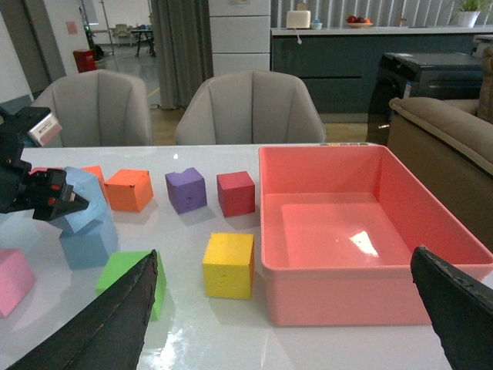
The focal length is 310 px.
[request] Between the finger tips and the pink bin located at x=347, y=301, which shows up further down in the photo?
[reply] The pink bin located at x=347, y=301 is further down in the photo.
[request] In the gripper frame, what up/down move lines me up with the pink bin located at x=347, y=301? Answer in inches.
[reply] The gripper's vertical error to the pink bin located at x=347, y=301, expressed in its own frame, is 8.2 inches down.
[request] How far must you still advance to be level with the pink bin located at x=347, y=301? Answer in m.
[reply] Depth-wise, along the approach, the pink bin located at x=347, y=301 lies in front of the fingers by 0.155 metres.
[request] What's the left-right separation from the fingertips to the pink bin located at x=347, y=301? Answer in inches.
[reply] The lateral shift required before the jaws line up with the pink bin located at x=347, y=301 is 4.1 inches to the right.
